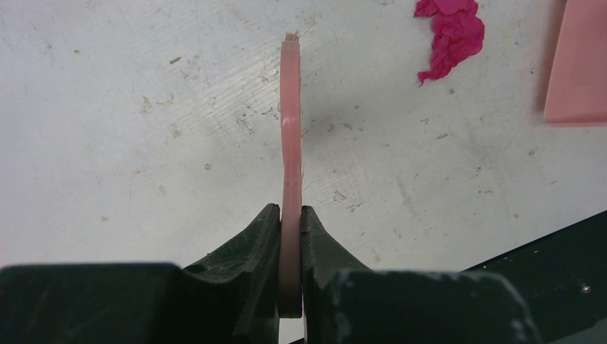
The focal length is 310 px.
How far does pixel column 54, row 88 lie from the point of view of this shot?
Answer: Approximately 12.2in.
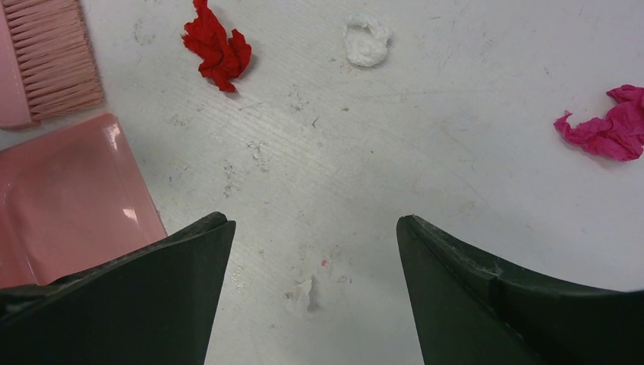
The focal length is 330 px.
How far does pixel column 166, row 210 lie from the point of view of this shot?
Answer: Approximately 11.1in.
